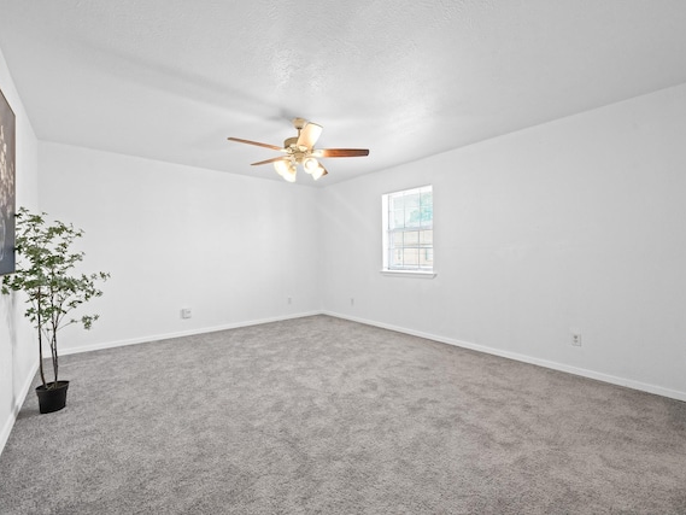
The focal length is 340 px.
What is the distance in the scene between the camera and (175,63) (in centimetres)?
223

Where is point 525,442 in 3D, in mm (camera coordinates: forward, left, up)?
(2029, -1082, -1099)

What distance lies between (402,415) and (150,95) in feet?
10.3

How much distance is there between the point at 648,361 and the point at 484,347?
4.62ft

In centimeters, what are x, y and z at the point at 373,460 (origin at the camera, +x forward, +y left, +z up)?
(185, -16, -111)

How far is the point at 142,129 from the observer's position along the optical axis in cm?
341

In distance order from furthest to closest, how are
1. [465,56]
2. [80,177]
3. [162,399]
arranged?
[80,177], [162,399], [465,56]

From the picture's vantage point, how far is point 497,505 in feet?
5.00

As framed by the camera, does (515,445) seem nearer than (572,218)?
Yes

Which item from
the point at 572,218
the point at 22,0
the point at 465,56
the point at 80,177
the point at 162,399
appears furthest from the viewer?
the point at 80,177

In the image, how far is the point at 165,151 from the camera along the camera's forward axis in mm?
4111

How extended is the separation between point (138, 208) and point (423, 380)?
4044 millimetres

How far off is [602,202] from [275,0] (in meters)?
3.06

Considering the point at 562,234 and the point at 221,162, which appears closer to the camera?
the point at 562,234

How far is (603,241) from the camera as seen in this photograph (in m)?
3.03

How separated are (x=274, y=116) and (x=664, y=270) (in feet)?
11.5

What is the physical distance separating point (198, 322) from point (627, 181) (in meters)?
5.14

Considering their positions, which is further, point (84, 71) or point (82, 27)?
point (84, 71)

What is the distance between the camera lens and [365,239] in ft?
17.9

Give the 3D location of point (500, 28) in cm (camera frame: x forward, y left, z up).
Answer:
(194, -90, 130)

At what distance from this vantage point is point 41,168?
373 centimetres

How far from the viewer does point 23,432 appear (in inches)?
84.5

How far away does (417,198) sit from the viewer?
4812 millimetres
